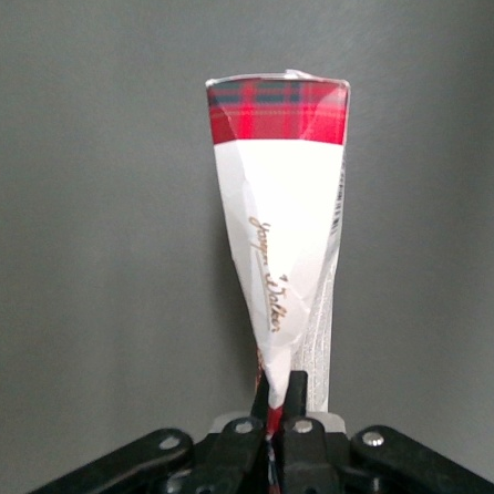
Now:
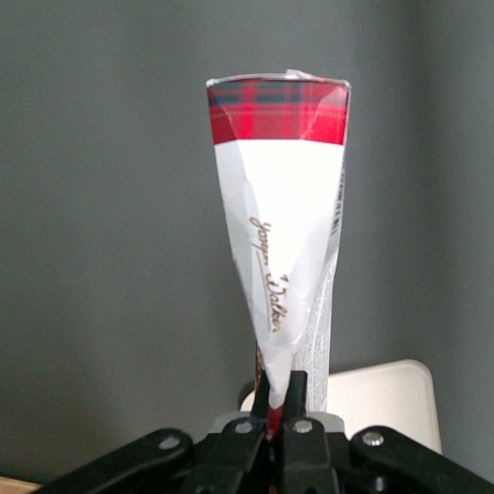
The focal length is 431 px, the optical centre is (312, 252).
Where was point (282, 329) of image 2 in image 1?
moved
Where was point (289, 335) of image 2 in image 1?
moved
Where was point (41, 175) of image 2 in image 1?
out of view
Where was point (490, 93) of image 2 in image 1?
out of view
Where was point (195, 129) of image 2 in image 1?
[7, 6]
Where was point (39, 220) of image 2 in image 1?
out of view
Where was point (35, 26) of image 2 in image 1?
out of view
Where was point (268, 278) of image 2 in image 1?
moved
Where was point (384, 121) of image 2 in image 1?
[409, 97]
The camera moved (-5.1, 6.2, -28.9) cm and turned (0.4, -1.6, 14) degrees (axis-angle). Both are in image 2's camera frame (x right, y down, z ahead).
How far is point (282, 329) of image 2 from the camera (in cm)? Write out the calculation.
In image 1: it moved, so can't triangulate
Estimated depth: about 12.9 cm
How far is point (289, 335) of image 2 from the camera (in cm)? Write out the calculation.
In image 1: it moved, so can't triangulate
Estimated depth: about 13.0 cm
